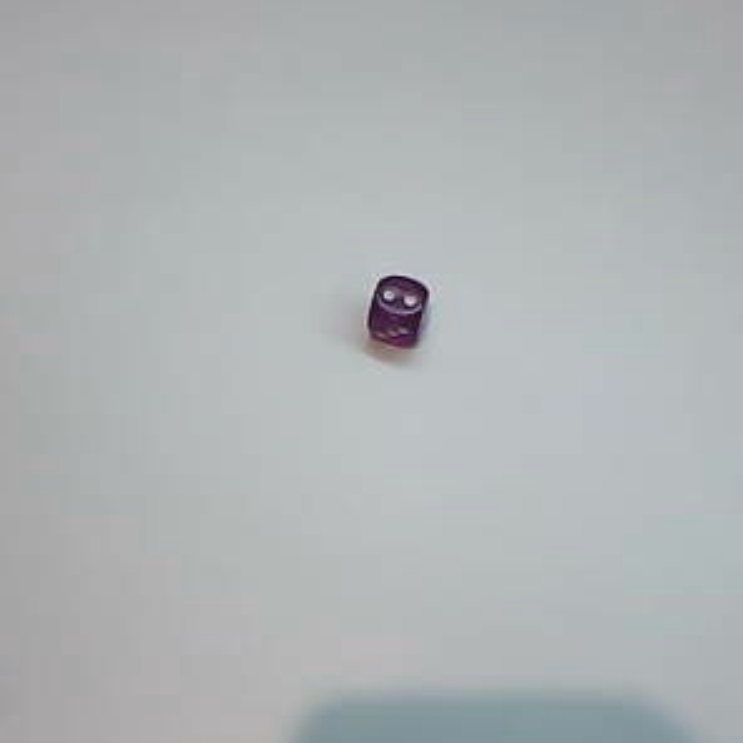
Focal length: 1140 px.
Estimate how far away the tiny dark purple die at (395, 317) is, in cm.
26.9
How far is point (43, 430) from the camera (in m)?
0.254
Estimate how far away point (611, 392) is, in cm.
26.2
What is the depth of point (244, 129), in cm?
28.6
